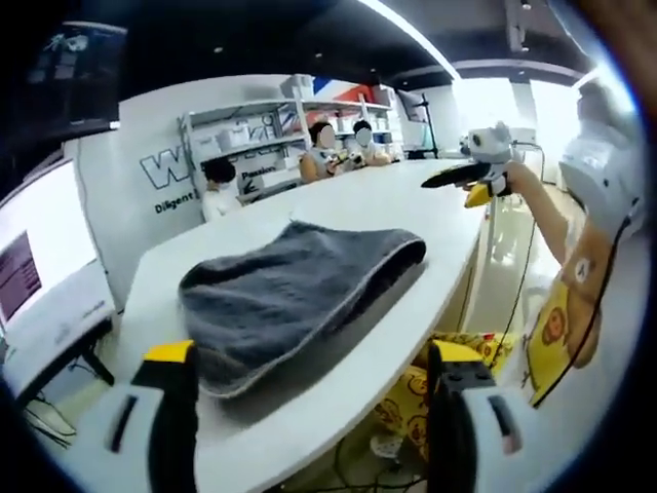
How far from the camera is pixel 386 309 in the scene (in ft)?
0.83

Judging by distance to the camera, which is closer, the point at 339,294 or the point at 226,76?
the point at 339,294

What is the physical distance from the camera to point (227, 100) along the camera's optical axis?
102.95 inches

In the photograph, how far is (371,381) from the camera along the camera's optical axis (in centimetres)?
16.8

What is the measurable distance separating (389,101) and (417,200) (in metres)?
5.54

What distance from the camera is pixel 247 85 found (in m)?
2.77

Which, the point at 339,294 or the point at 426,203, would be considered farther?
the point at 426,203

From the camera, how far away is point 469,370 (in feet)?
0.22

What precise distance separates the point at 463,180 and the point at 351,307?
33.1 centimetres

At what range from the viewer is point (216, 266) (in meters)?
0.38

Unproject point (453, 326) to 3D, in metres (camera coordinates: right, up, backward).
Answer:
(0.490, -0.295, -0.669)

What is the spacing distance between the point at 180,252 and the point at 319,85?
4764 millimetres

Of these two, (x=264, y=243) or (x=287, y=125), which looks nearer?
(x=264, y=243)

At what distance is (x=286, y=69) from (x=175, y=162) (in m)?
2.67

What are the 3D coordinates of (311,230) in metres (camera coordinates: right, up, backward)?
(-0.027, 0.041, -0.510)

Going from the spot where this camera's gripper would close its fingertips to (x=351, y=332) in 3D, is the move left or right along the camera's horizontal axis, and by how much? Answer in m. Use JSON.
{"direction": "right", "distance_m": 0.035}

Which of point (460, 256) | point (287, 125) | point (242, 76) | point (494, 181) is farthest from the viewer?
point (287, 125)

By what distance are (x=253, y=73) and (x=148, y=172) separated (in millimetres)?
2465

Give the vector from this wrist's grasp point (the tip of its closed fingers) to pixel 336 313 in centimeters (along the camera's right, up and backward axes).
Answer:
(1.5, -1.4, -8.0)

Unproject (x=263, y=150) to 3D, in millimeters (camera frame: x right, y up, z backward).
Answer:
(-998, 1625, -3262)

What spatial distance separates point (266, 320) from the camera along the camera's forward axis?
9.85 inches

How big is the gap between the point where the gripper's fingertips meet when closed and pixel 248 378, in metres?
0.09

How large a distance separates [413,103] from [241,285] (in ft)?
8.44

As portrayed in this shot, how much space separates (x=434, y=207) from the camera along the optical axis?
1.820ft

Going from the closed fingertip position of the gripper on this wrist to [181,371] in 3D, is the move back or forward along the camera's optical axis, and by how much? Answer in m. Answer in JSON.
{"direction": "back", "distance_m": 0.058}

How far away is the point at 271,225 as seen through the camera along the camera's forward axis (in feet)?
2.33

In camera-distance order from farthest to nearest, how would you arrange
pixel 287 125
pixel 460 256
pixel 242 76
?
pixel 287 125 > pixel 242 76 > pixel 460 256
